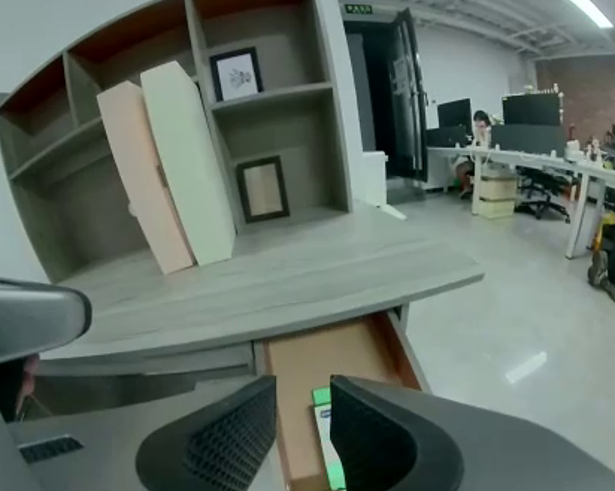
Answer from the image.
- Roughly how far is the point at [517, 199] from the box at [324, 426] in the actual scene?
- approximately 3.200 metres
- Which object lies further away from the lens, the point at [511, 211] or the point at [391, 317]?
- the point at [511, 211]
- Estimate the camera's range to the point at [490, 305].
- approximately 1.029 metres
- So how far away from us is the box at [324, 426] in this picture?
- approximately 0.229 metres
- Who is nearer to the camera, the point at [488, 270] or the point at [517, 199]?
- the point at [488, 270]
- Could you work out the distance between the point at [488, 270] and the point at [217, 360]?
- approximately 1.718 metres
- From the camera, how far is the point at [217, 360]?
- approximately 0.266 metres
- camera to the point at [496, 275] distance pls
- approximately 1.244 metres
